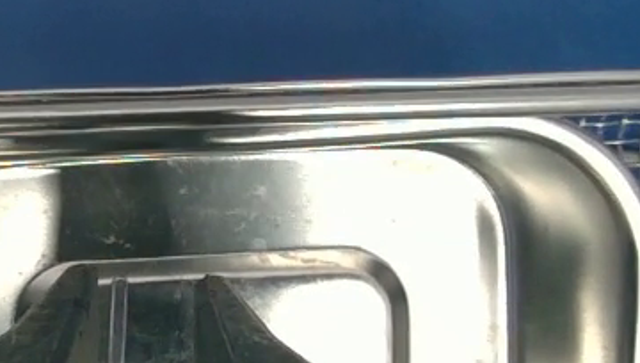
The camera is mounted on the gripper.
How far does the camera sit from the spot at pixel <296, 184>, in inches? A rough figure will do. 7
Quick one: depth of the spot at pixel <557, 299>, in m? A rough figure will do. 0.18
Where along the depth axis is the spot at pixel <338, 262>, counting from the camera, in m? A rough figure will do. 0.19
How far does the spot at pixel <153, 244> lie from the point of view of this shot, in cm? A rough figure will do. 18
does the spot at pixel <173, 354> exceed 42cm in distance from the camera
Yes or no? No
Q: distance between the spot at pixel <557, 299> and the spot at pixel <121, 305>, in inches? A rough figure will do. 4
